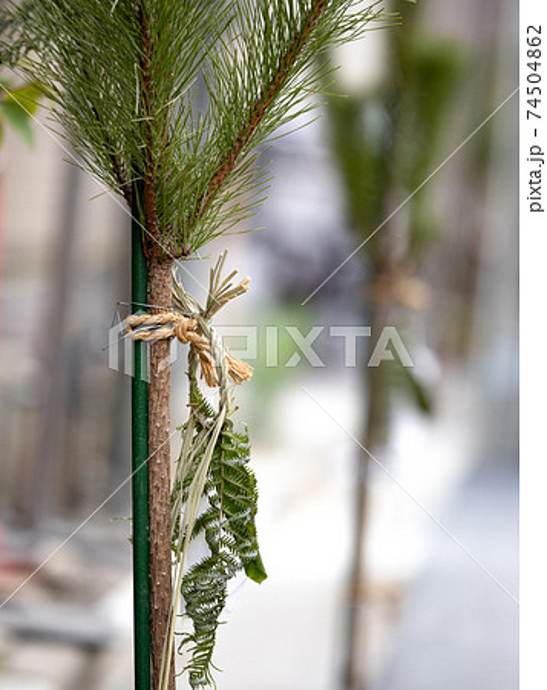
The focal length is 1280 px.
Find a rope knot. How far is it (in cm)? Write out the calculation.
Pixel: (186, 336)
Edges: (131, 315), (250, 376)
Apparent span = sqrt((250 - 131)^2 + (376 - 315)^2) = 134 px
True span: about 10.5 cm
Distance = focal length * true span / apparent span = 1280 * 10.5 / 134 = 100.3 cm
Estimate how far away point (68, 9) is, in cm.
96.5
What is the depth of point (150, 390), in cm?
100.4
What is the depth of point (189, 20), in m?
0.961
